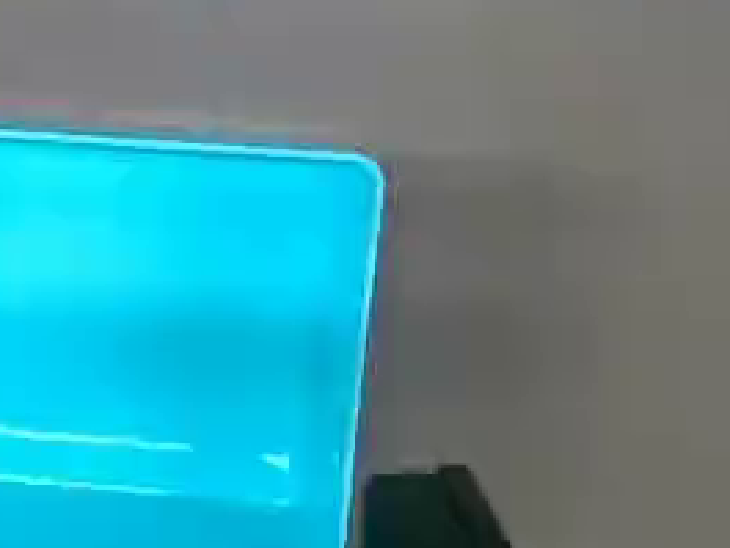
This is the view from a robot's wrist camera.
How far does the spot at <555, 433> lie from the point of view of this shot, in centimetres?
About 66.0 centimetres.
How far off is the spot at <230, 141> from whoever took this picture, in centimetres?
About 59.1 centimetres.
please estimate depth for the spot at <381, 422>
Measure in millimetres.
About 646 millimetres.
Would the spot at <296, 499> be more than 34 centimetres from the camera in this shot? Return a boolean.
True
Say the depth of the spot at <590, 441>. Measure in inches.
About 26.1 inches.
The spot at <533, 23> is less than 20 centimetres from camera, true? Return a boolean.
False
